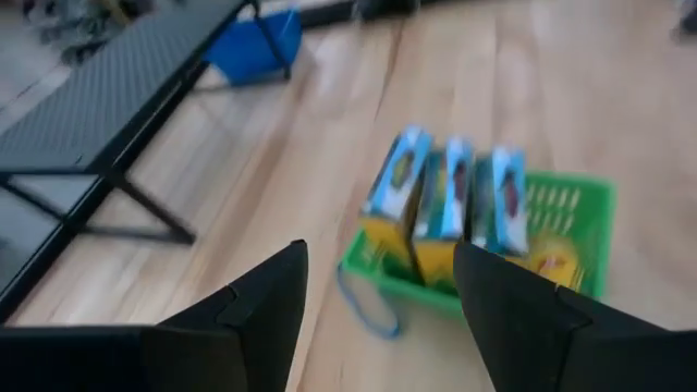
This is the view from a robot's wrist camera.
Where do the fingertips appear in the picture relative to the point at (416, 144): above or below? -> Below.
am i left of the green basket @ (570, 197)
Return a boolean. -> true
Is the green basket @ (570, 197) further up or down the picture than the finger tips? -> Up.
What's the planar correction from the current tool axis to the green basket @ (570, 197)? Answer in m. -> 0.140 m right, then 0.026 m down.
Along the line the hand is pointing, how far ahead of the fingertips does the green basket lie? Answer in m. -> 0.131 m forward.
